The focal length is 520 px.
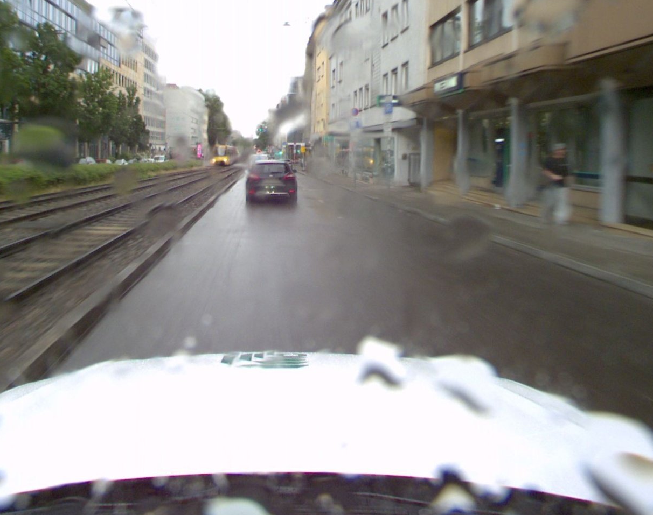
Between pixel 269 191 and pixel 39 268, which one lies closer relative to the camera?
pixel 39 268

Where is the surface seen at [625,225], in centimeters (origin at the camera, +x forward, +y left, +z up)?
(995, -509, 65)

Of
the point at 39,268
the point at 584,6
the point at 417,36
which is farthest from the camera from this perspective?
the point at 417,36

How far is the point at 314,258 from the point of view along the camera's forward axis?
7981 millimetres

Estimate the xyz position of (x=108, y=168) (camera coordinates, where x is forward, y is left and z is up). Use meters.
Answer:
(27.66, 12.36, 4.85)

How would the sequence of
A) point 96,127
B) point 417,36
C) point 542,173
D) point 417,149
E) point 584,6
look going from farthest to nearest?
point 96,127, point 417,149, point 417,36, point 542,173, point 584,6

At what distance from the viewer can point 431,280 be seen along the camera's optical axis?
689 centimetres

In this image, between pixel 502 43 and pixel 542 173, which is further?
pixel 502 43

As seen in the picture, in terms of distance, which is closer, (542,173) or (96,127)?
(542,173)

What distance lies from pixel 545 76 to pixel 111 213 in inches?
428

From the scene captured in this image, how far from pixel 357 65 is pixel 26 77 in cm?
2046

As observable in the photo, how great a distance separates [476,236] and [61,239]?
25.9 ft

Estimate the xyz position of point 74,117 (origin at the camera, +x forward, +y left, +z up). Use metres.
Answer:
(45.94, 24.33, 13.02)

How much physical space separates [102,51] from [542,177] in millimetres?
62773

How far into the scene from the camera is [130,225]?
38.0ft

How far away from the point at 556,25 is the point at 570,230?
15.1 ft

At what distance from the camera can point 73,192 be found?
18.7 m

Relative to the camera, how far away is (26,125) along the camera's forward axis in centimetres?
3560

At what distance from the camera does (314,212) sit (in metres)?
14.4

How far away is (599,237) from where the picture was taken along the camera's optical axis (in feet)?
31.5

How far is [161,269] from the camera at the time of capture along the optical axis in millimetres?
7020

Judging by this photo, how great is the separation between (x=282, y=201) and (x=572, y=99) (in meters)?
9.31

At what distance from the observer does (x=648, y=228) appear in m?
9.66
